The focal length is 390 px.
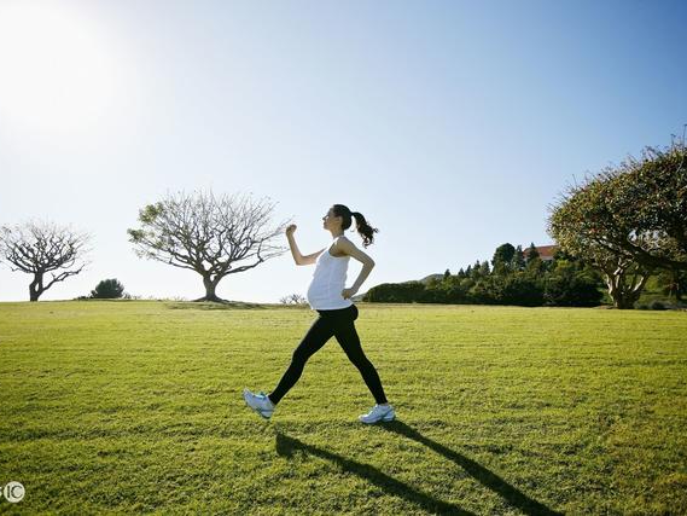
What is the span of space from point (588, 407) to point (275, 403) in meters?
4.22

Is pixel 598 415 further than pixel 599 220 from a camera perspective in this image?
No

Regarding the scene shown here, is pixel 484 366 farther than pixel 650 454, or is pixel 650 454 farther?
pixel 484 366

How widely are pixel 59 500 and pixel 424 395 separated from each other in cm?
440

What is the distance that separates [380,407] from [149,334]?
9522 mm

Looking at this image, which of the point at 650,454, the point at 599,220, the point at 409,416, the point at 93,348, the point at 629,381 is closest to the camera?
the point at 650,454

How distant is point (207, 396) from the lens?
5.73 meters

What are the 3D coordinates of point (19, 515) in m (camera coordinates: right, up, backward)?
(-2.52, -2.00, -3.07)

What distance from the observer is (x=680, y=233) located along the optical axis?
23.2 metres

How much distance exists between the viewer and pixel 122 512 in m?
3.10

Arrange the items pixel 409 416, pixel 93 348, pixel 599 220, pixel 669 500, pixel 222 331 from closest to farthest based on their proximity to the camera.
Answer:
pixel 669 500, pixel 409 416, pixel 93 348, pixel 222 331, pixel 599 220

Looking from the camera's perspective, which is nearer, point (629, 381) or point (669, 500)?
point (669, 500)

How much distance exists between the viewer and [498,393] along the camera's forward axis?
19.3 feet

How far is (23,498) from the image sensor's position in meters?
3.31

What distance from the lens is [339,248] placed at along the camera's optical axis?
4.84 meters

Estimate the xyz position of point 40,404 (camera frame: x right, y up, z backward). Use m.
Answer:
(-4.13, -1.99, -5.37)

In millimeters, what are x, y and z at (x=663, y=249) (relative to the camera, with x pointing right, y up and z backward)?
(21128, 538, -25453)

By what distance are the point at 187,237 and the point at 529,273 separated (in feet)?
117

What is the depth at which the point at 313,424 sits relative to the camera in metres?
4.74

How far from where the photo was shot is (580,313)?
1868cm

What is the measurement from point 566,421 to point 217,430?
4249mm

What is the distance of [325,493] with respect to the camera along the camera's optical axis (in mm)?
3347

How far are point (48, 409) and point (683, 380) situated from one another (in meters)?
9.80
